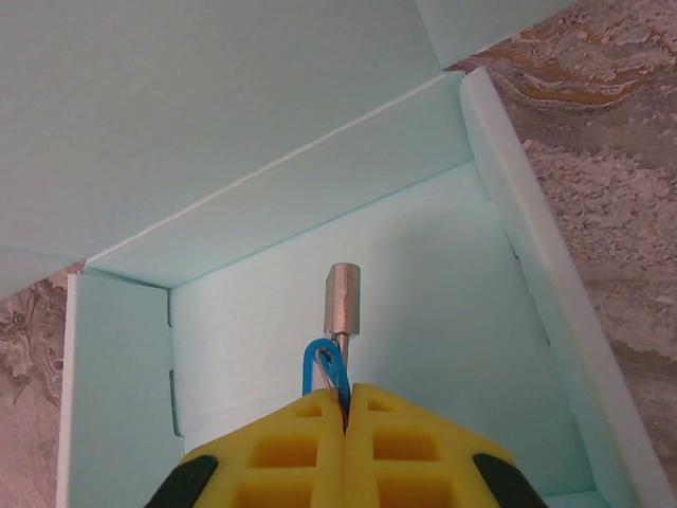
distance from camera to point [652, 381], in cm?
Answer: 10.1
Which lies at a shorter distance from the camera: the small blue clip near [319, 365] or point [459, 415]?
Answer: small blue clip near [319, 365]
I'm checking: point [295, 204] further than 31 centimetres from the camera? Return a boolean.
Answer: false
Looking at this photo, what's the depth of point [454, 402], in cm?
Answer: 12.1
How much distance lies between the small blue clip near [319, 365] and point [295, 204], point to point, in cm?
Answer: 6.5
